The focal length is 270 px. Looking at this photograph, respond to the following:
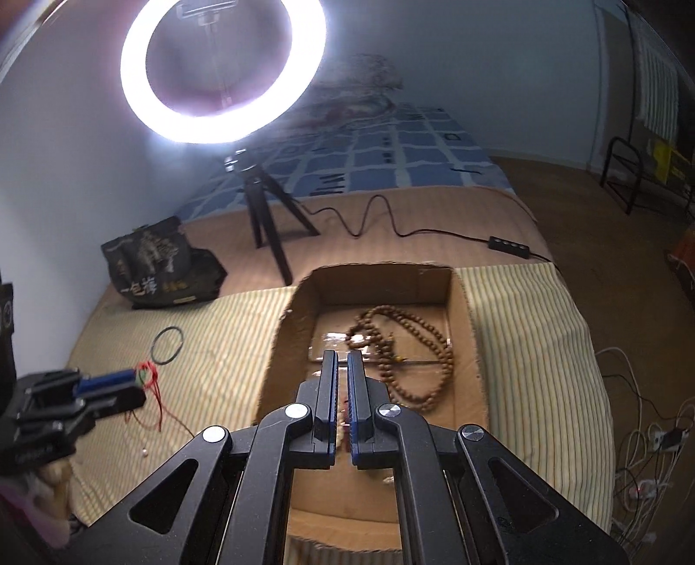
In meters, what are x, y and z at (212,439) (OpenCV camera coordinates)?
(-0.037, 0.043, 0.061)

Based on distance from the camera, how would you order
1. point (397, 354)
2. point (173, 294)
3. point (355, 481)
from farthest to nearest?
1. point (173, 294)
2. point (397, 354)
3. point (355, 481)

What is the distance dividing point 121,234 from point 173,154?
0.364 metres

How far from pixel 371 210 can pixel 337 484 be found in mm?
434

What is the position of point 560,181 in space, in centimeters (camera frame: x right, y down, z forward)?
(125.7, -61.8, 106.0)

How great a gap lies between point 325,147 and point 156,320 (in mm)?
751

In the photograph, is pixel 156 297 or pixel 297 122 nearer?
pixel 156 297

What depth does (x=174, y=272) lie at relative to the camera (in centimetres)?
35.4

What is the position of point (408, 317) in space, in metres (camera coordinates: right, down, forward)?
(0.074, 0.032, 0.294)

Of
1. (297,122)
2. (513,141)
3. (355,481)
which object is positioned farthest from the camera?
(513,141)

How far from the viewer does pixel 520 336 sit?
251 mm

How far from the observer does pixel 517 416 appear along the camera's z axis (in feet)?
0.653

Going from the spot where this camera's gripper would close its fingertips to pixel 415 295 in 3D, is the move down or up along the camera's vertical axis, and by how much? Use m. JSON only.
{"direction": "up", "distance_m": 0.029}

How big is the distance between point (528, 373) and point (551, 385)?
0.106 ft

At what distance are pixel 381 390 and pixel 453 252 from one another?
1.078ft

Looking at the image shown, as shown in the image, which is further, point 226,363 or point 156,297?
point 156,297

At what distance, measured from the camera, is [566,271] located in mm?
688

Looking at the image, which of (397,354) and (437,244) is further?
(437,244)

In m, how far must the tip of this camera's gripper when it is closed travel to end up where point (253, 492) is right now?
0.087

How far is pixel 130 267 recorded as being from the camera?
14.34 inches

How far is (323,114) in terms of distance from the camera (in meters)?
0.913

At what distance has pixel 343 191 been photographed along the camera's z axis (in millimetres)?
576

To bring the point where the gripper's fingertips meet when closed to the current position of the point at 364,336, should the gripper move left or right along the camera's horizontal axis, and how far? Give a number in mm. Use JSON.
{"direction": "right", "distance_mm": 23}

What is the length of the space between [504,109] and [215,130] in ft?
5.303

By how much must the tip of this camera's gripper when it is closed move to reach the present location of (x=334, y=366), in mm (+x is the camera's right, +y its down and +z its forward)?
(-4, -5, -22)

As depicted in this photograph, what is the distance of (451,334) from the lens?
267 millimetres

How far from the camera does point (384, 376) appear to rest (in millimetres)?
257
